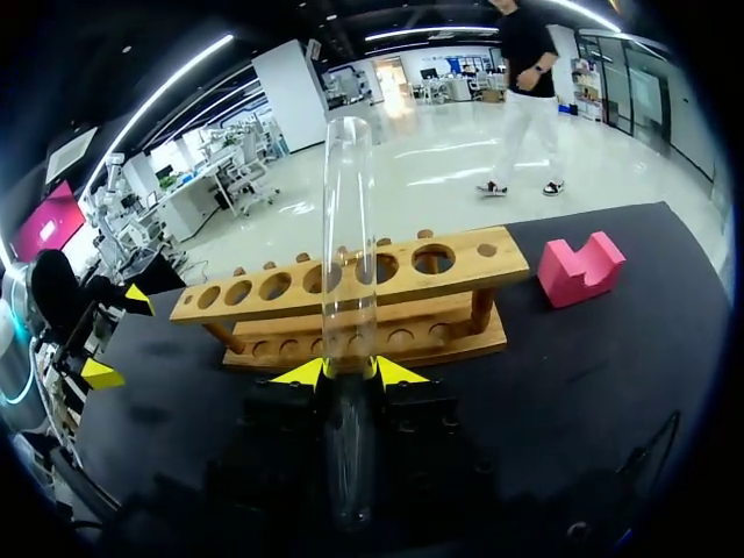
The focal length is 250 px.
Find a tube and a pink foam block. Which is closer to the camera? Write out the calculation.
Tube: at (350, 258), depth ≈ 10.2 cm
Pink foam block: at (564, 284), depth ≈ 13.6 cm
Compare the depths: 10.2 < 13.6
Closer to the camera: tube
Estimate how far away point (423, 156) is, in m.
2.660
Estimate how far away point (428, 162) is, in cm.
250.2
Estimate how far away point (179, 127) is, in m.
4.399
